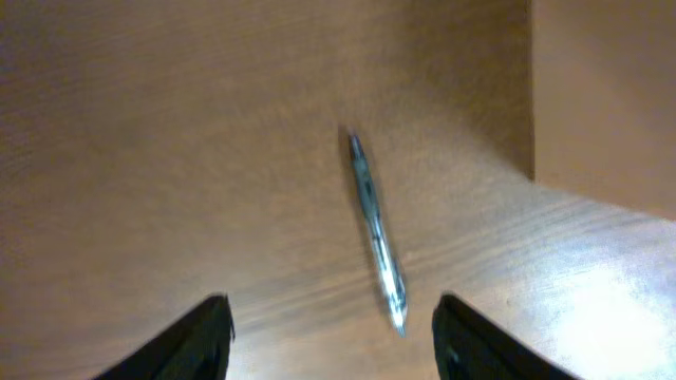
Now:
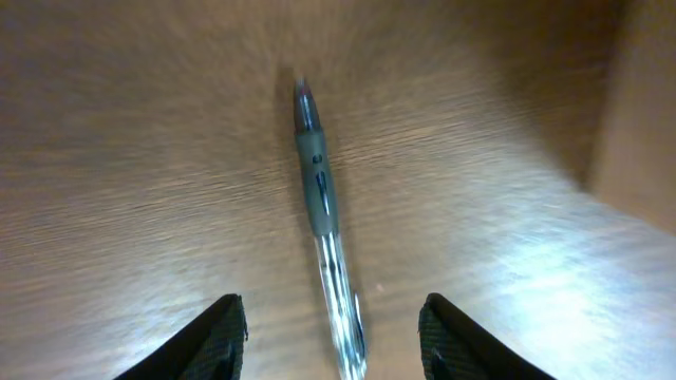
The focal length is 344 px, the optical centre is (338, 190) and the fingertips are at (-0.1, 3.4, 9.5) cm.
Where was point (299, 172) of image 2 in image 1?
[354, 183]
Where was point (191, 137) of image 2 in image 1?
[290, 169]
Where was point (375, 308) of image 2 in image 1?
[408, 270]
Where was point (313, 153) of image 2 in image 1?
[361, 171]
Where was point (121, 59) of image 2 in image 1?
[255, 132]
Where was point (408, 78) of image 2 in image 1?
[411, 124]
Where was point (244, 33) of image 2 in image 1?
[320, 111]
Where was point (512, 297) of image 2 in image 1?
[502, 255]
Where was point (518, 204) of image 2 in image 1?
[491, 192]
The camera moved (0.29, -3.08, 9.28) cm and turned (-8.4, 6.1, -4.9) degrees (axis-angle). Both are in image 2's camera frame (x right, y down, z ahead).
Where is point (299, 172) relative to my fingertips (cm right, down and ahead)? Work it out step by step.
Same point in image 1: (354, 183)
Lens distortion: small
Corrected for the turn = (354, 183) rotated by (8.4, -6.1, 4.9) degrees = (320, 132)
Shift in y = 132 − 172 = -40 px
Pixels from centre = 132 − 190 = -58 px
Depth = (focal length × move down − pixels from centre × move ahead) ÷ shift = (344 × (-3.08) − (-58) × 9.28) ÷ (-40) = (-1059.52 − (-538.24)) ÷ (-40) = -521.28 ÷ (-40) = 13.0 cm
Right of the camera = (x − centre x) × depth ÷ focal length = (299 − 338) × 13.0 ÷ 344 = -1.5 cm
Down from the camera = (y − centre y) × depth ÷ focal length = (172 − 190) × 13.0 ÷ 344 = -0.7 cm
From the fingertips = (right, down, depth) − fingertips = (-1.5, -0.7, 13.0) − (-0.1, 3.4, 9.5) = (-1.4, -4.1, 3.5) cm
Between the fingers? no
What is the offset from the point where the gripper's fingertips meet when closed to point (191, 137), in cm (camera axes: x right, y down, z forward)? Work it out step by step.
Same point in image 1: (290, 169)
Lens distortion: small
Corrected for the turn = (290, 169) rotated by (8.4, -6.1, 4.9) degrees = (255, 111)
Shift in x = 255 − 191 = 64 px
Pixels from centre = 255 − 338 = -83 px
Depth = (focal length × move right − pixels from centre × move ahead) ÷ shift = (344 × 0.29 − (-83) × 9.28) ÷ 64 = (99.76 − (-770.24)) ÷ 64 = 870 ÷ 64 = 13.6 cm
Right of the camera = (x − centre x) × depth ÷ focal length = (191 − 338) × 13.6 ÷ 344 = -5.8 cm
Down from the camera = (y − centre y) × depth ÷ focal length = (137 − 190) × 13.6 ÷ 344 = -2.1 cm
From the fingertips = (right, down, depth) − fingertips = (-5.8, -2.1, 13.6) − (-0.1, 3.4, 9.5) = (-5.7, -5.5, 4.1) cm
Between the fingers? no
